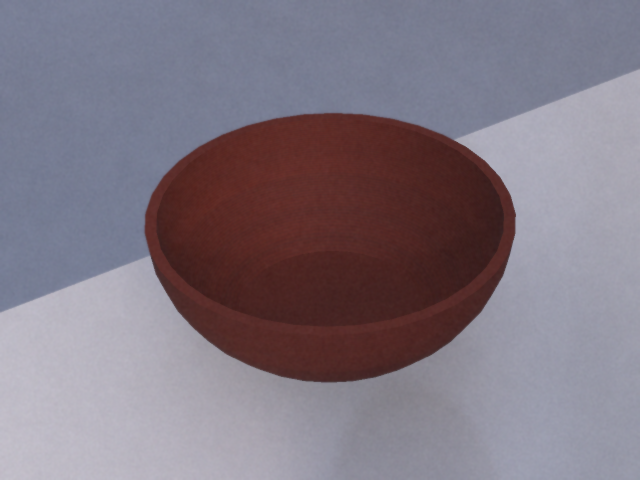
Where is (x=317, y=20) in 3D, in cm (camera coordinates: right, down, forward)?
(-0.3, -27.6, 196.3)

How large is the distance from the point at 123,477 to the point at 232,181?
3.75 inches

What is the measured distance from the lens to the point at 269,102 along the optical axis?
5.947 feet

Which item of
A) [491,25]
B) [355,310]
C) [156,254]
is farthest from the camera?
[491,25]

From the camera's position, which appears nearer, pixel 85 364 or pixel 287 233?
pixel 85 364

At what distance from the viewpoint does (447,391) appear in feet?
1.30

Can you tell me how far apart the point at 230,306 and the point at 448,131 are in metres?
1.36

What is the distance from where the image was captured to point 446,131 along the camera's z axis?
5.769ft

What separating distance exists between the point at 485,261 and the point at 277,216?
65 mm

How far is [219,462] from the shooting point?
379 mm

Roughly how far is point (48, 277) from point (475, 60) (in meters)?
0.61

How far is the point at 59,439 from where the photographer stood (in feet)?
1.27

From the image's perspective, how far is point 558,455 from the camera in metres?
0.38

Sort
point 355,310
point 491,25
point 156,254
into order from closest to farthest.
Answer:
point 156,254, point 355,310, point 491,25

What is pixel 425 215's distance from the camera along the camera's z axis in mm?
432

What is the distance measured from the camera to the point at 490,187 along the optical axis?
410mm

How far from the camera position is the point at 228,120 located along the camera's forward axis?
178.4cm

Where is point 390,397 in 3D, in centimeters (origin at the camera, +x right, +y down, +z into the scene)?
(1.8, 4.0, 39.6)

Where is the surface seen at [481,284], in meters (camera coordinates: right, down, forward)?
(0.039, 0.011, 0.375)

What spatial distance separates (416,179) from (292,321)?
2.16 inches

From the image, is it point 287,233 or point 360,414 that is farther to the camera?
point 287,233

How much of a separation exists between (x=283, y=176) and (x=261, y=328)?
84mm
